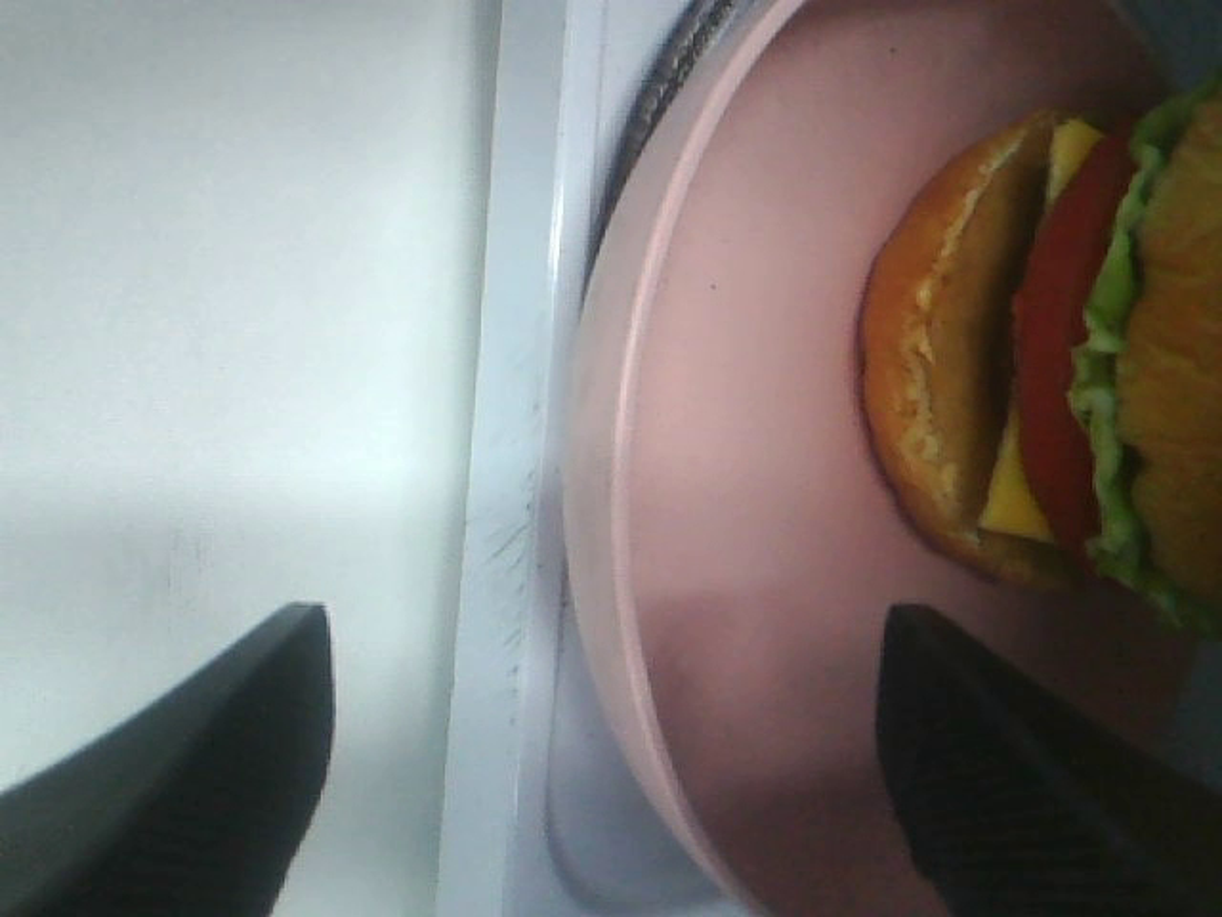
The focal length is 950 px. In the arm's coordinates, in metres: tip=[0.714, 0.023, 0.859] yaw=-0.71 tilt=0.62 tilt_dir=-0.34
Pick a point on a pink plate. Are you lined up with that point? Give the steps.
Pink plate: pixel (762, 497)
Where the gripper would land if it went straight down: (328, 501)
Error right in the picture ≈ 0.075 m
Error up in the picture ≈ 0.003 m
Picture right, in the arm's axes = (cos(yaw), sin(yaw)) = (cos(-0.71), sin(-0.71)) = (0.758, -0.652)
Picture up, in the arm's axes = (-sin(yaw), cos(yaw)) = (0.652, 0.758)
Move = error right × picture right + error up × picture up = 0.075 × (0.758, -0.652) + 0.003 × (0.652, 0.758) = (0.059, -0.047) m
Goal = tip + move = (0.714, 0.023) + (0.059, -0.047) = (0.773, -0.024) m
Distance to move = √(0.059² + (-0.047)²) = 0.075 m
Lined up (within 0.02 m)? 0.075 ≥ 0.02, so no
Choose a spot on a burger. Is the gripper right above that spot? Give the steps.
Burger: pixel (1072, 363)
Where the gripper would land if it went straight down: (328, 501)
Error right in the picture ≈ 0.099 m
Error up in the picture ≈ 0.035 m
Picture right, in the arm's axes = (cos(yaw), sin(yaw)) = (cos(-0.71), sin(-0.71)) = (0.758, -0.652)
Picture up, in the arm's axes = (-sin(yaw), cos(yaw)) = (0.652, 0.758)
Move = error right × picture right + error up × picture up = 0.099 × (0.758, -0.652) + 0.035 × (0.652, 0.758) = (0.098, -0.038) m
Goal = tip + move = (0.714, 0.023) + (0.098, -0.038) = (0.812, -0.015) m
Distance to move = √(0.098² + (-0.038)²) = 0.105 m
Lined up (within 0.02 m)? 0.105 ≥ 0.02, so no
